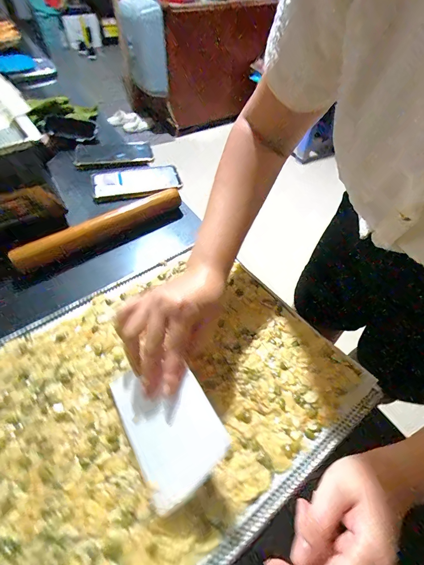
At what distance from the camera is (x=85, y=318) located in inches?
15.31

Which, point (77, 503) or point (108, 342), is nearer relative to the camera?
point (77, 503)

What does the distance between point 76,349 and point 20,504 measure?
0.150 meters

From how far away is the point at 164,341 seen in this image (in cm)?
28.2

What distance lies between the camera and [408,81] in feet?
0.650

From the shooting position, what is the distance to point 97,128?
0.690 metres

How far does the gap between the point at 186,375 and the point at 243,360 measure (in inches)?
3.95

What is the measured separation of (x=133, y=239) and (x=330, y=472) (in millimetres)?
408

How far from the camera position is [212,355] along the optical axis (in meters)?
0.362

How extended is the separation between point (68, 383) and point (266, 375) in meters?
0.225

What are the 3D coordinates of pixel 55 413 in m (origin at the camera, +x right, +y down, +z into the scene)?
(-0.165, 0.138, 0.314)

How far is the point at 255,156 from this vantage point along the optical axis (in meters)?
0.369

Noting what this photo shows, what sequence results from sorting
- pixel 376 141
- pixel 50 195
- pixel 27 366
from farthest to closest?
pixel 50 195, pixel 27 366, pixel 376 141

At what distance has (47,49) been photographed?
209.2cm

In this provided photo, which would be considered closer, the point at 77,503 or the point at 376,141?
the point at 376,141

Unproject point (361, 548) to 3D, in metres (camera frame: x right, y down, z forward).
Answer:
(0.106, 0.188, 0.211)

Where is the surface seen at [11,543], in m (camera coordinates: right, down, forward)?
(-0.168, 0.219, 0.250)

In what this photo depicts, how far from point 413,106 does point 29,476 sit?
1.432ft

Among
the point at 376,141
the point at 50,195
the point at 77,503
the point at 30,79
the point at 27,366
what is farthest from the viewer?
the point at 30,79

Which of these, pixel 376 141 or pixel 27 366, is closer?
pixel 376 141

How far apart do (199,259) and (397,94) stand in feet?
0.752

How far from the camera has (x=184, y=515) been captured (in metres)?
0.267

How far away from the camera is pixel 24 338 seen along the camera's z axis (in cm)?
36.9
